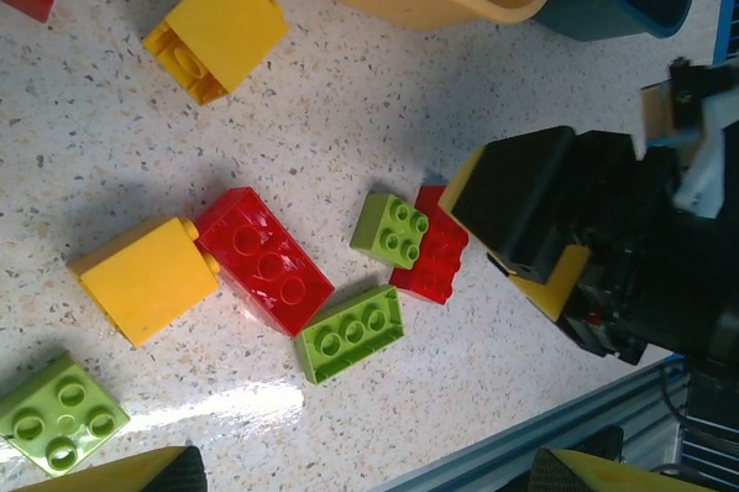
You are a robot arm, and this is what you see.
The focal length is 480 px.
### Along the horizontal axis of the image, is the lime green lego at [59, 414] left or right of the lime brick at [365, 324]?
left

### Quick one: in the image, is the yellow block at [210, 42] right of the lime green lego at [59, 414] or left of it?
right

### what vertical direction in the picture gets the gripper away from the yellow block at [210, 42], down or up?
down

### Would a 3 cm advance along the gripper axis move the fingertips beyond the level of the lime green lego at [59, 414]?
no

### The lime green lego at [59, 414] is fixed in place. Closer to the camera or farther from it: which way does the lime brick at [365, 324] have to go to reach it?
closer

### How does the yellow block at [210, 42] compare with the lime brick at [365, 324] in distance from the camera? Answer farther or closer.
closer

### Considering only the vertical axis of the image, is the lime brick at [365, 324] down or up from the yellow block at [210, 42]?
down

